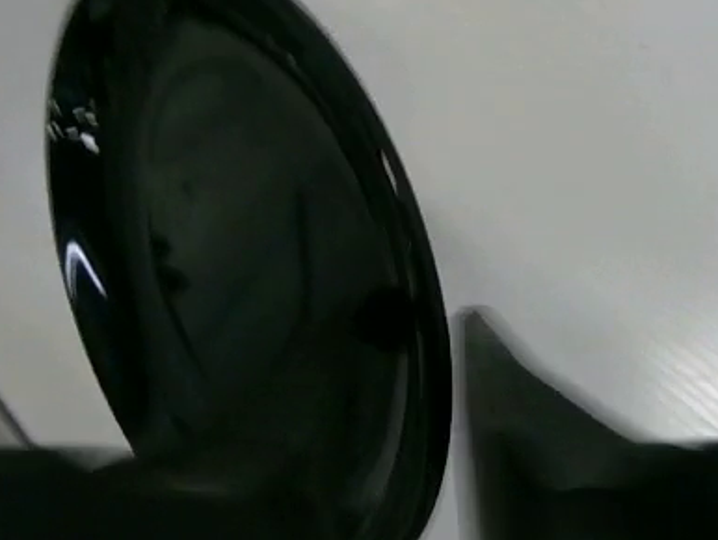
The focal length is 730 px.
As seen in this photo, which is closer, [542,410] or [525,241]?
[542,410]

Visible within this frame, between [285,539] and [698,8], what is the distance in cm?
37.5

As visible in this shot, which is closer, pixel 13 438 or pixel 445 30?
pixel 445 30

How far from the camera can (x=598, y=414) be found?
340 millimetres

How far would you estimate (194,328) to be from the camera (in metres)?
0.225

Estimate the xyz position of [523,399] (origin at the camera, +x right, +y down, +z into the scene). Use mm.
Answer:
(21, 17, 95)

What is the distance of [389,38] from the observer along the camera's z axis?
406 millimetres

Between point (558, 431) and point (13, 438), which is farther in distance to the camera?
point (13, 438)

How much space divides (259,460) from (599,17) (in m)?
0.353

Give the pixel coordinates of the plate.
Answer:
(240, 282)

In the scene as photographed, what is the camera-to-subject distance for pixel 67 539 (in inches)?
1.32

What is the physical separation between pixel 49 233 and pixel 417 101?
24.7cm

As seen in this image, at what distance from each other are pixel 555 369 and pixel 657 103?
0.141 metres

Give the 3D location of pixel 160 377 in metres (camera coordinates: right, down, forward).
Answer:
(-0.059, 0.032, 0.227)

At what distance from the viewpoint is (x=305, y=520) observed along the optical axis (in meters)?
0.062

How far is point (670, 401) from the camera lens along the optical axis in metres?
0.329

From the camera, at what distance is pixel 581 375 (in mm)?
345

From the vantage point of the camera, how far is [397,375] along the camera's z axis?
12.8 cm
